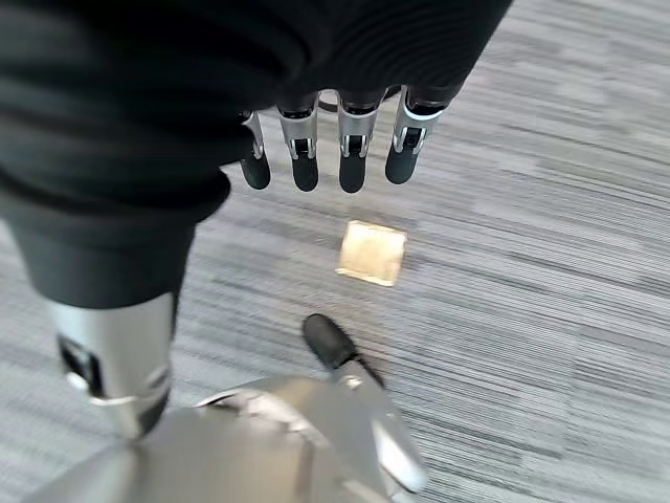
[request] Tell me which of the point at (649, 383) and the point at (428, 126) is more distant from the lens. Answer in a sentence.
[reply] Between the point at (649, 383) and the point at (428, 126), the object deeper in the scene is the point at (649, 383).
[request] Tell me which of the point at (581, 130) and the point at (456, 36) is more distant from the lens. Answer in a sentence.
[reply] Between the point at (581, 130) and the point at (456, 36), the object deeper in the scene is the point at (581, 130).
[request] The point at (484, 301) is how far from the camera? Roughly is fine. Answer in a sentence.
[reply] Seen from the camera, the point at (484, 301) lies at a depth of 575 millimeters.
